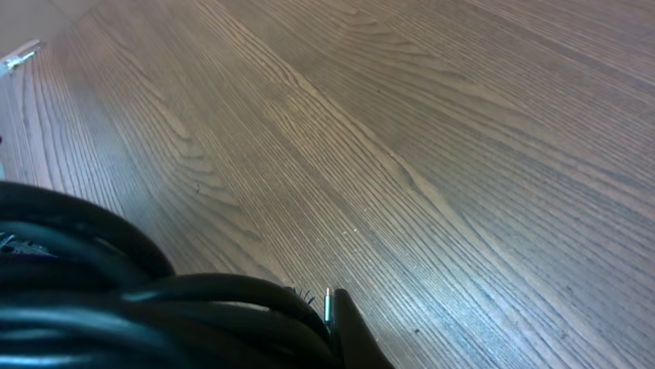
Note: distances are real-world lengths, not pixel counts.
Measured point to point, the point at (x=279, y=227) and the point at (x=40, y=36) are 67.2cm apart.
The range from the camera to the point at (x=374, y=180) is 34.1cm.
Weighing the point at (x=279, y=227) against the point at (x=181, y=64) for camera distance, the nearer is the point at (x=279, y=227).
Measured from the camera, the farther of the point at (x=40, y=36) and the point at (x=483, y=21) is the point at (x=40, y=36).
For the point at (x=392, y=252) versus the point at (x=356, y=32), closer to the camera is the point at (x=392, y=252).
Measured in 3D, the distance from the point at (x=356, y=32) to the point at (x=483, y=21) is 15.4cm.
